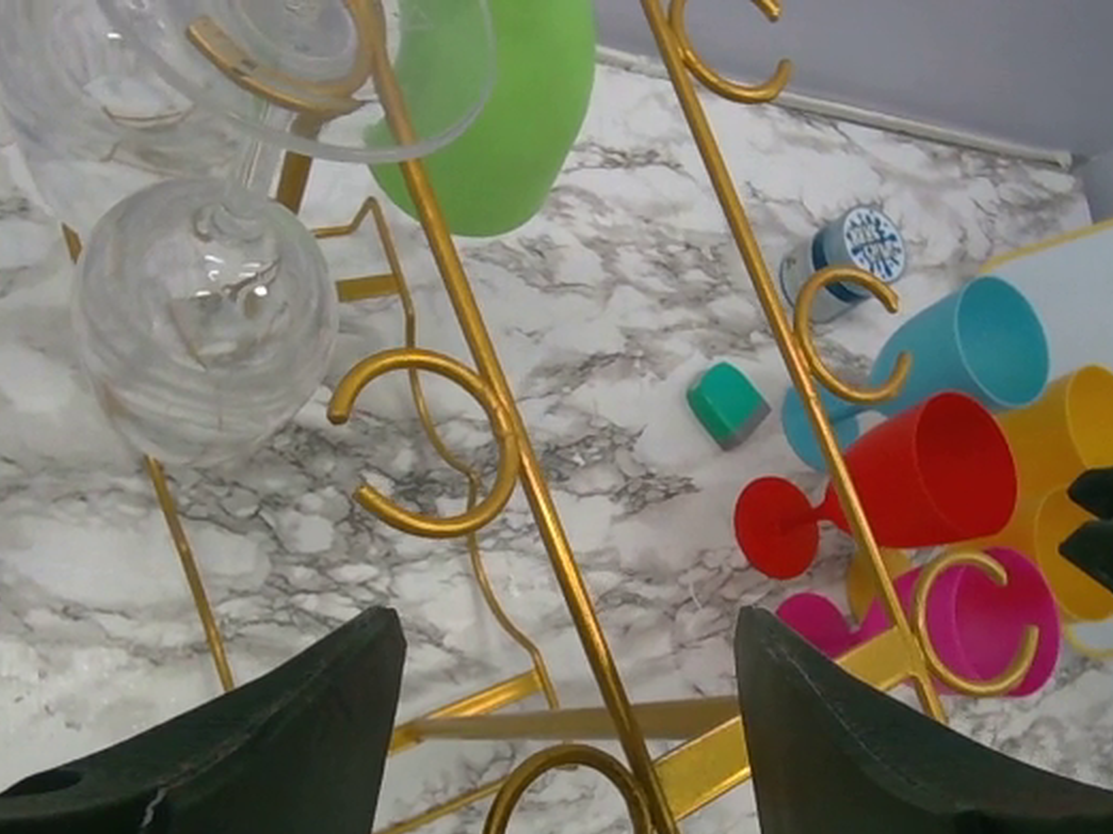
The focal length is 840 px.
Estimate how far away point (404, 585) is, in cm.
47.6
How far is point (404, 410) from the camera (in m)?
0.497
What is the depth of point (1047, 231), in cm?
84.1
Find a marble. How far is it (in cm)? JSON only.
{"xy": [60, 645], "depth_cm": 39.7}
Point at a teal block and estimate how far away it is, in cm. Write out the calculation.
Pixel: (723, 399)
Edge pixels: (699, 377), (752, 430)
Size in the image = √((752 - 699)² + (430 - 377)²) = 75 px
True size ≈ 5.2 cm
Depth = focal length · true size / size in the image = 840 · 5.2 / 75 = 58.2 cm
